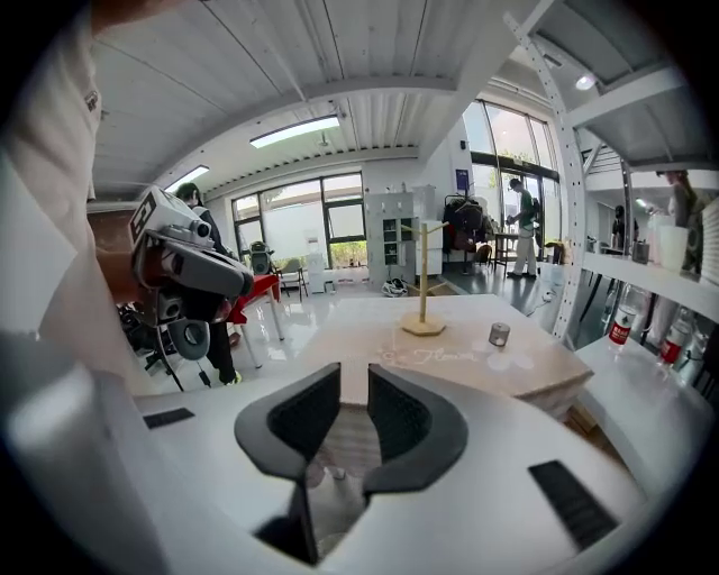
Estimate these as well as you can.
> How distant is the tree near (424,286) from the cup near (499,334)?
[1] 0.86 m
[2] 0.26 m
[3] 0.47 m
[2]
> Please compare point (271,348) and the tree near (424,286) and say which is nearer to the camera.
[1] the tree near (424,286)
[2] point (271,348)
[1]
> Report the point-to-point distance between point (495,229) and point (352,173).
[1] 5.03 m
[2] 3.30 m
[2]
